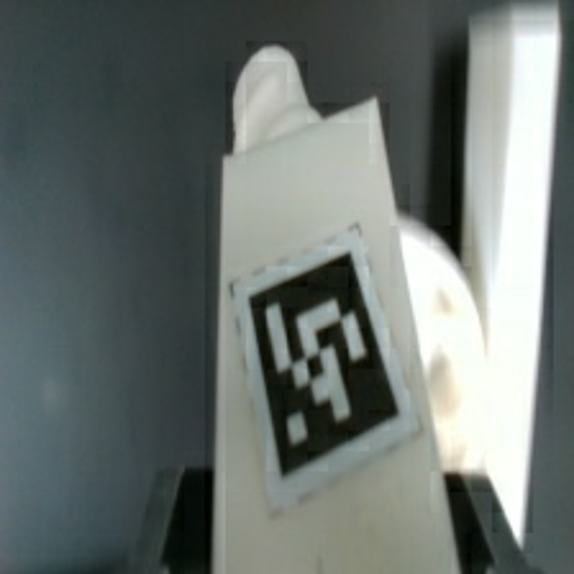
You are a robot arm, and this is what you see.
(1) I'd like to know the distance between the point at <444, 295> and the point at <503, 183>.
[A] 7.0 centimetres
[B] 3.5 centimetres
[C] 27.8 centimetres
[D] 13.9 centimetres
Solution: [B]
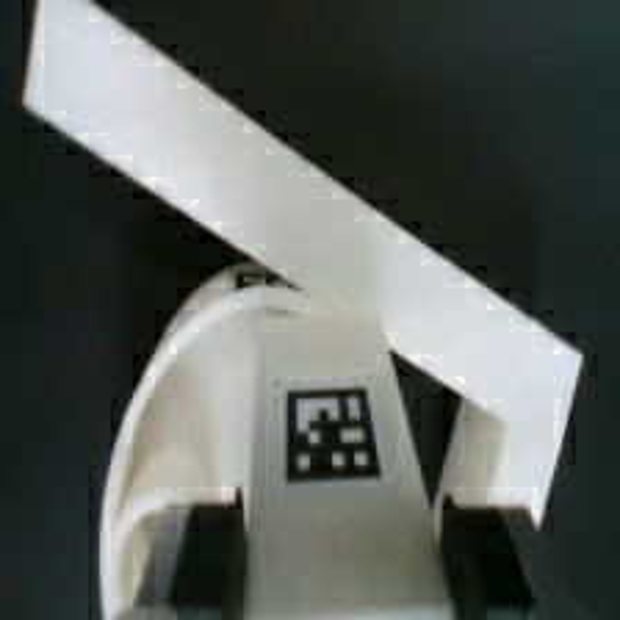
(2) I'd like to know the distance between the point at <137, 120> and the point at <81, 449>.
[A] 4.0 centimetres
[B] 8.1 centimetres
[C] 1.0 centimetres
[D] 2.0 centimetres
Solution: [B]
